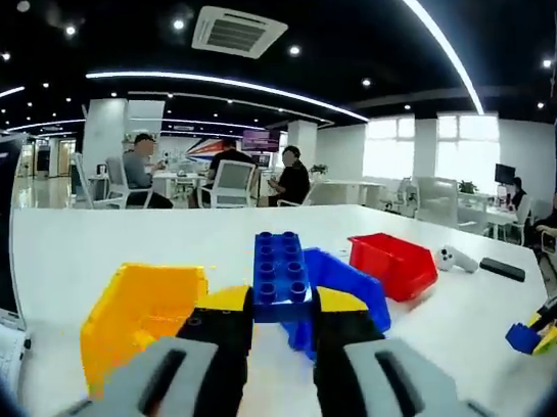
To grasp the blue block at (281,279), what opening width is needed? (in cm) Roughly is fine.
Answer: about 3 centimetres
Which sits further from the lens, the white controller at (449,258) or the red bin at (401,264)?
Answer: the white controller
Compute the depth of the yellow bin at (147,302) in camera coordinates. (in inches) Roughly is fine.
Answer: about 8 inches
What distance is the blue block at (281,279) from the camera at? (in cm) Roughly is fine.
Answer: about 11 centimetres
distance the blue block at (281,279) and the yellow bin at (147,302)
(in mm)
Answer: about 212 millimetres
